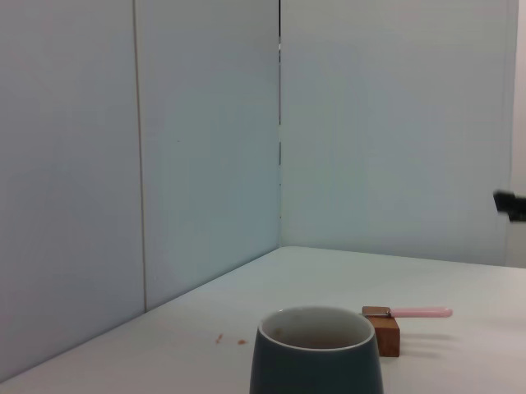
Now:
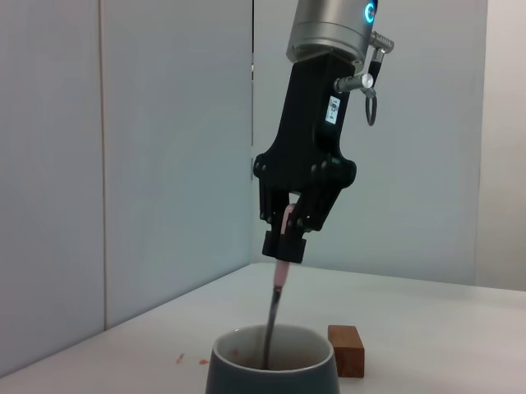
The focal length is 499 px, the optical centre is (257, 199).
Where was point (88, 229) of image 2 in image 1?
[129, 216]
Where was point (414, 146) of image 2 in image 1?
[445, 128]
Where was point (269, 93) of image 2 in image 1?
[297, 78]
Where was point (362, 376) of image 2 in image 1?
[397, 355]
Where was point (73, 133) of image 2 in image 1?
[113, 124]
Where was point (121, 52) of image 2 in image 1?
[155, 42]
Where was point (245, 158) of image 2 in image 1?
[274, 143]
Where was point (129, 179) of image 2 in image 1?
[165, 167]
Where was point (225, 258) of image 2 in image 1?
[256, 241]
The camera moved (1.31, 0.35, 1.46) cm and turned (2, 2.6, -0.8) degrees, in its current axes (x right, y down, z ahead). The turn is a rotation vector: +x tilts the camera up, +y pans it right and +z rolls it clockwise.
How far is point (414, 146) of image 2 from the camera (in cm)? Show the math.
Same point in image 1: (445, 128)
Lens distortion: small
Corrected for the turn = (445, 128) rotated by (-2, -2.6, 0.8) degrees = (420, 149)
Disparity in x = 420 - 414 = 6 px, too small to triangulate
Depth ~ 86.4 cm
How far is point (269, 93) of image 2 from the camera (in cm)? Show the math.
Same point in image 1: (297, 78)
Lens distortion: small
Corrected for the turn = (297, 78) rotated by (-2, -2.6, 0.8) degrees = (276, 97)
Disparity in x = 276 - 269 = 7 px, too small to triangulate
Depth ~ 94.8 cm
